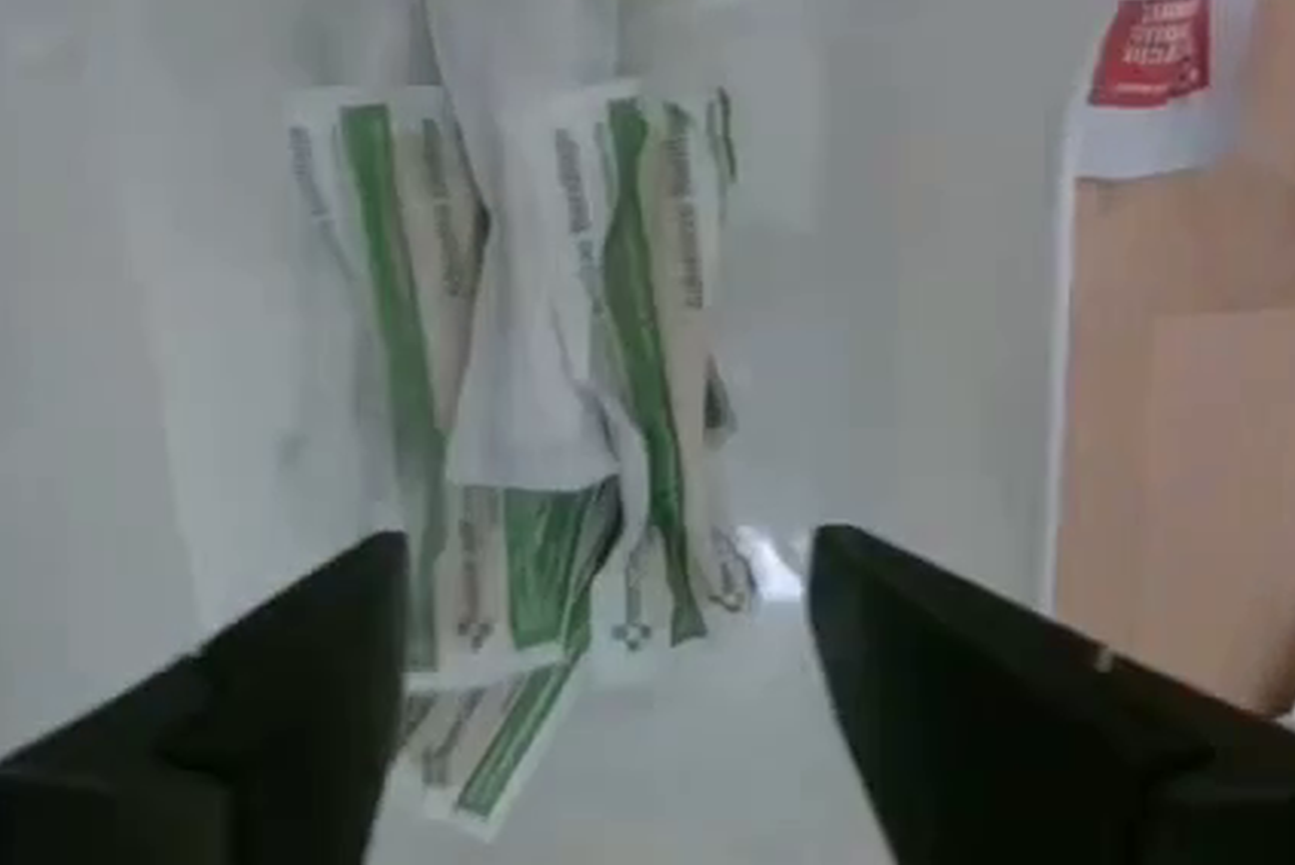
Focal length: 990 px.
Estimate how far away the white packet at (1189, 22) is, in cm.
14.0
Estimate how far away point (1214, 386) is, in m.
0.152
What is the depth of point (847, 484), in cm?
16.3
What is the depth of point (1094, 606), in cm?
16.3
